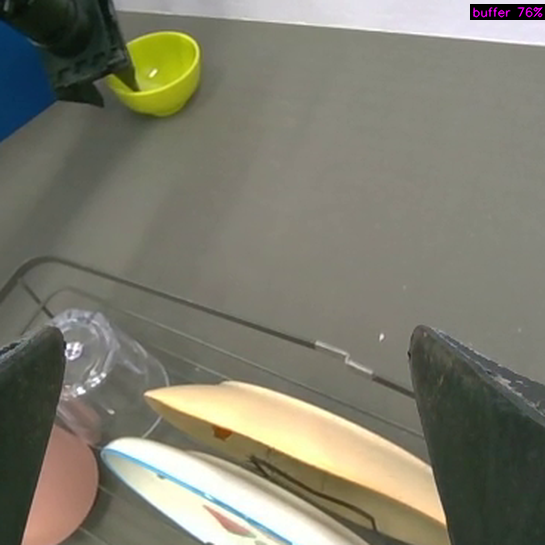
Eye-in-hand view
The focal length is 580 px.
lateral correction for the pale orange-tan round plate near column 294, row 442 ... right
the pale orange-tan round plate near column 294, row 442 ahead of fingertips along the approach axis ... 15 mm
